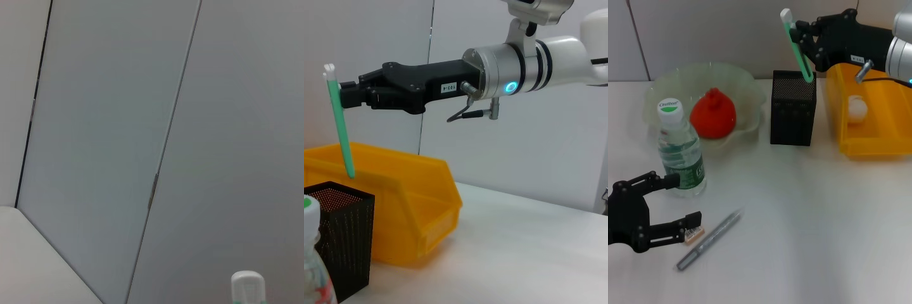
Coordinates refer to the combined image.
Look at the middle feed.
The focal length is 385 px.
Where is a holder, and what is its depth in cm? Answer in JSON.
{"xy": [342, 240], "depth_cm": 39.3}
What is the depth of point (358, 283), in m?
0.43
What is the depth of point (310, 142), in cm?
61.1
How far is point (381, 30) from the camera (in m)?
0.73
